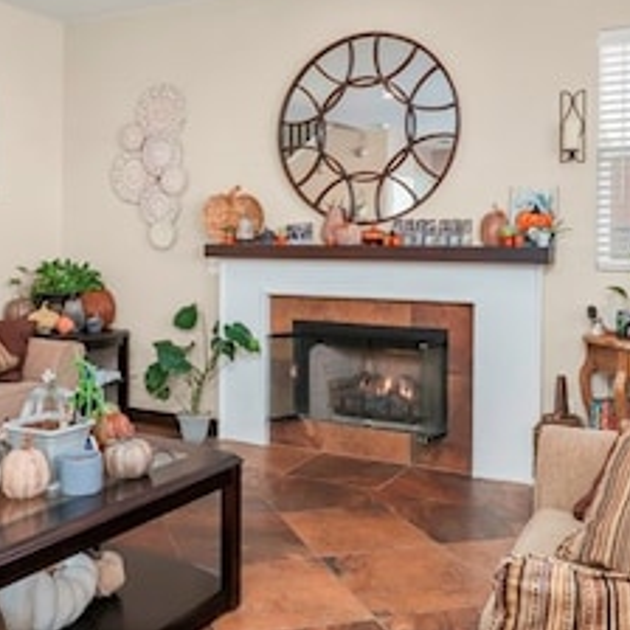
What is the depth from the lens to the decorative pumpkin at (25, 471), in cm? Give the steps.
Edge pixels: (25, 442), (25, 501)
True span across the view ~ 15.7 cm
Apparent span = 501 - 442 = 59 px
Focal length ~ 820 px
Depth = focal length * true span / apparent span = 820 * 15.7 / 59 = 218.2 cm
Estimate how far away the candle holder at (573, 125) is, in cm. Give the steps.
Edge pixels: (574, 88), (572, 163)
True span across the view ~ 36.4 cm
Apparent span = sqrt((574 - 572)**2 + (163 - 88)**2) = 75 px
Depth = focal length * true span / apparent span = 820 * 36.4 / 75 = 398.0 cm
